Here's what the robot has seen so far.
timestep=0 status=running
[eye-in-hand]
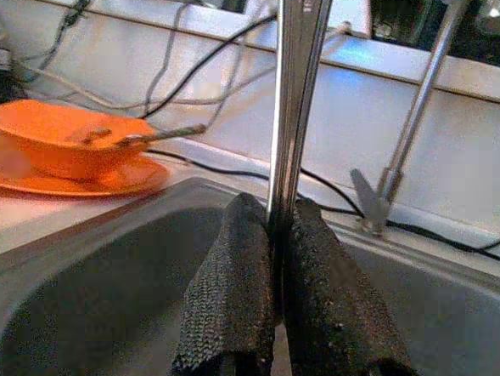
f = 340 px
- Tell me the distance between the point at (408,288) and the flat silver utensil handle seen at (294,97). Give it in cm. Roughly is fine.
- 39 centimeters.
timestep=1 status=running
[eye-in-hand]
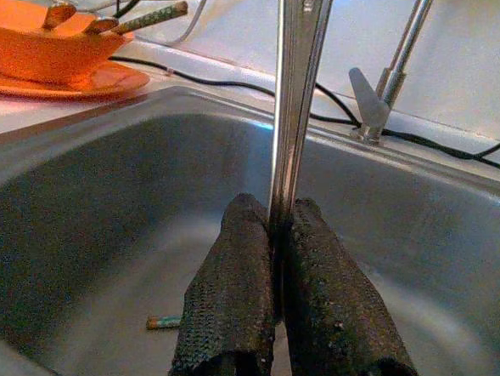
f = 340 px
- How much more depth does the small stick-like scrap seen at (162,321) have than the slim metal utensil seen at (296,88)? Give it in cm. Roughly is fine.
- 24 centimeters.
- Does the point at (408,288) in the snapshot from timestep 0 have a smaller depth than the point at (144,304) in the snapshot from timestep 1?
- No.
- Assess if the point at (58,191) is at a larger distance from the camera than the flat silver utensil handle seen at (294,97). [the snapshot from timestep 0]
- Yes.
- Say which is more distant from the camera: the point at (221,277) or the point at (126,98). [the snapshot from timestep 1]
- The point at (126,98).
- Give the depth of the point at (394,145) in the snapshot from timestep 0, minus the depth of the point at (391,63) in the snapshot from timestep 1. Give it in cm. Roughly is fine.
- 7 centimeters.
